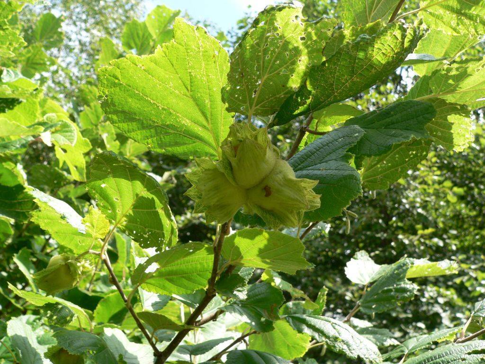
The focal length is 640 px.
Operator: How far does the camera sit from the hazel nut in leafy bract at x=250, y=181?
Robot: 10.9 inches
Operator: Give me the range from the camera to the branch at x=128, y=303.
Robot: 13.6 inches
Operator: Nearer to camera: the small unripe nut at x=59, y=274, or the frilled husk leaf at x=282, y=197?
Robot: the frilled husk leaf
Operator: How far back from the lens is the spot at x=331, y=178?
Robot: 11.5 inches
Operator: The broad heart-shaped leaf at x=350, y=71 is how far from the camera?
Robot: 11.6 inches
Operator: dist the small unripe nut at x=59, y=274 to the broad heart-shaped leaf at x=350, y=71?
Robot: 6.9 inches
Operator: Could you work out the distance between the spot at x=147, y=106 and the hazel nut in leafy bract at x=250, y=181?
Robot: 2.8 inches
